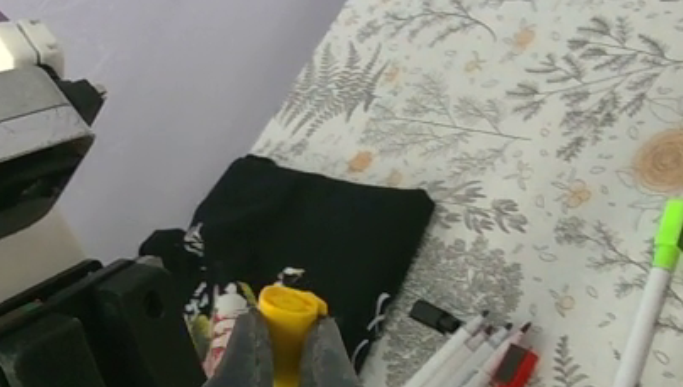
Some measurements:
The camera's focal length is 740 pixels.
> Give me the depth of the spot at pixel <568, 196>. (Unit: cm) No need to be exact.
Roughly 43 cm from the viewpoint.
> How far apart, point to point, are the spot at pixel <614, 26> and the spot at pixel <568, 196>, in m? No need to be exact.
0.12 m
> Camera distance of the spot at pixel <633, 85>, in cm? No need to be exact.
Depth: 44 cm.
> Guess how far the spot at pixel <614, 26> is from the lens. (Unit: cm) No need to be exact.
Maybe 47 cm.
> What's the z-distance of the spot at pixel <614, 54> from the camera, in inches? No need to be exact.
Close to 18 in.
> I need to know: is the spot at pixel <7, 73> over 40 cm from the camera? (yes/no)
no
